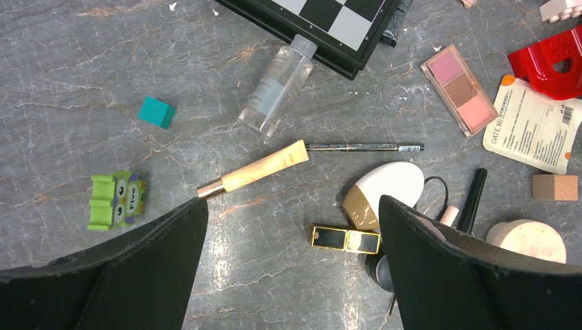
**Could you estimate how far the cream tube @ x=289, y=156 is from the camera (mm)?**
roughly 325 millimetres

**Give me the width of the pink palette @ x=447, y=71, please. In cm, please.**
roughly 4.8 centimetres

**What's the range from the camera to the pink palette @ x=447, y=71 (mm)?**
roughly 353 millimetres

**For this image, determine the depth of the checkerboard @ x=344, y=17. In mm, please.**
roughly 310 millimetres

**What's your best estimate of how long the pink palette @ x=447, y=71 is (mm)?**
roughly 104 millimetres

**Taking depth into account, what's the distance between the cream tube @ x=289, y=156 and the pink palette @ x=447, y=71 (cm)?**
roughly 21.6 centimetres

